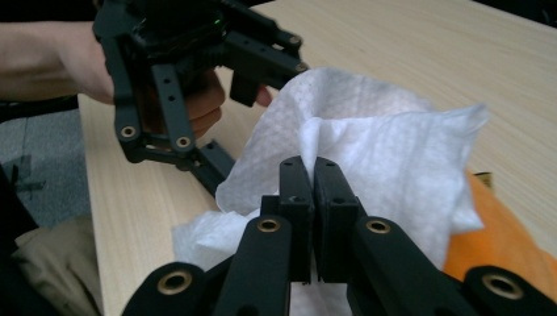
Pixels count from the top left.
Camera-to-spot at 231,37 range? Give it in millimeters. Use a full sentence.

The estimated depth of the spot at 231,37 from the camera is 160 millimetres.

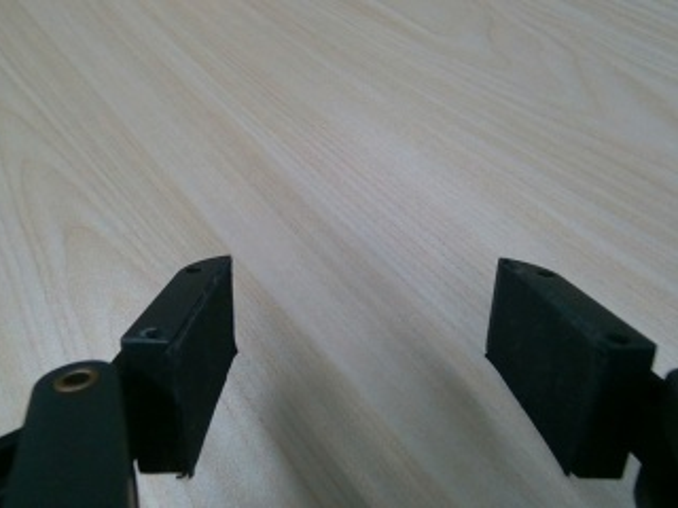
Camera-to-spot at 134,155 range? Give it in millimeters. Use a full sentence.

The estimated depth of the spot at 134,155 from the camera is 165 millimetres.

